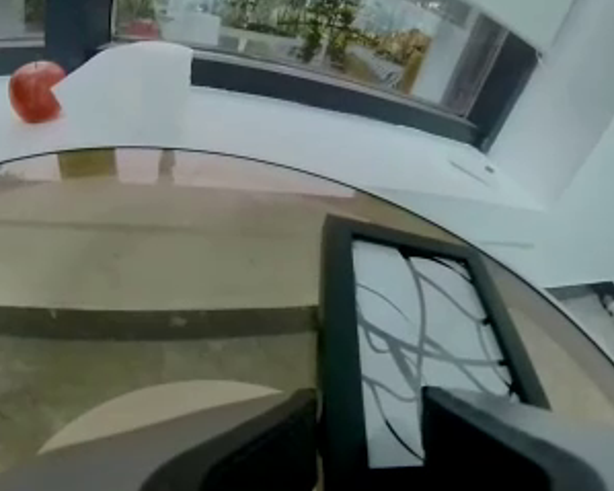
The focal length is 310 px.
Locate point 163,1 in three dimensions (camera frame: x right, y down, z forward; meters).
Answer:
(-0.329, -0.513, 0.553)

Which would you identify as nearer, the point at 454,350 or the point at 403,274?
the point at 454,350

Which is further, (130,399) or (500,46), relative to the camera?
(500,46)

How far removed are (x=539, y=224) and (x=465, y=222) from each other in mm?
231

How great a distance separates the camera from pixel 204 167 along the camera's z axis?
241 mm

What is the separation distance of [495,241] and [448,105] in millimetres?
466

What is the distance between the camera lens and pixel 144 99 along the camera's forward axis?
345mm

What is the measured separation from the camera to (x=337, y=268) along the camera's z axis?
13.8cm

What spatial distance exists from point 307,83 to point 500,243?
521 mm

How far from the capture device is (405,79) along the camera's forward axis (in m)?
0.765

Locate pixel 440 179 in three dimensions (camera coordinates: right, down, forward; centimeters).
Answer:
(22.3, -11.3, 48.5)

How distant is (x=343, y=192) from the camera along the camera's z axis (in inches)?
9.89

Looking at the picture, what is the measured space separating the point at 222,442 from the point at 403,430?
6.7cm

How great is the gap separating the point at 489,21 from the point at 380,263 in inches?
34.22

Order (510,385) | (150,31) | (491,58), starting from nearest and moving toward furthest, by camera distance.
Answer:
(510,385) < (150,31) < (491,58)

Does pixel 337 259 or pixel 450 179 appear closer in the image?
pixel 337 259

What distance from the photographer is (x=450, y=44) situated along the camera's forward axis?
0.704m

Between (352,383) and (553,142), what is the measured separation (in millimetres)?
699

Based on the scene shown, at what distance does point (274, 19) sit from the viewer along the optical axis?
0.627 metres

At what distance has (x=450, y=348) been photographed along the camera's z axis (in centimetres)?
12.3

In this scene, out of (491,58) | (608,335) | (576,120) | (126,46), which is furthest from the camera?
(608,335)

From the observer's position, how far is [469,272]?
152 millimetres

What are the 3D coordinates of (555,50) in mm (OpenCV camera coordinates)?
(525, -440, 474)
